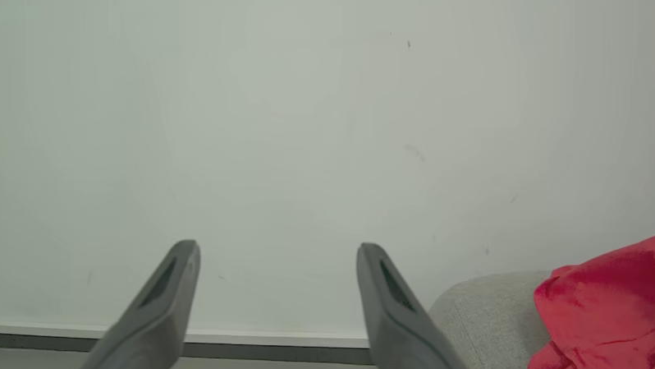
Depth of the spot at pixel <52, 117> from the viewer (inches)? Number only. 26.1
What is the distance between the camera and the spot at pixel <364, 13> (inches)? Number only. 24.2
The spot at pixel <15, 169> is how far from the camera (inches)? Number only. 27.1
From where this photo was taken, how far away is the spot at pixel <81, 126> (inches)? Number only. 26.2
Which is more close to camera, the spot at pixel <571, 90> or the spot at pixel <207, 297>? spot at pixel <571, 90>
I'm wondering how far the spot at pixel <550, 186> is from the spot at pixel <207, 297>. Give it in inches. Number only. 25.2
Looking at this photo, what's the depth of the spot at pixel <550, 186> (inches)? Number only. 26.9
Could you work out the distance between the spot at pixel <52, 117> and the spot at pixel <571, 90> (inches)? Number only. 33.1
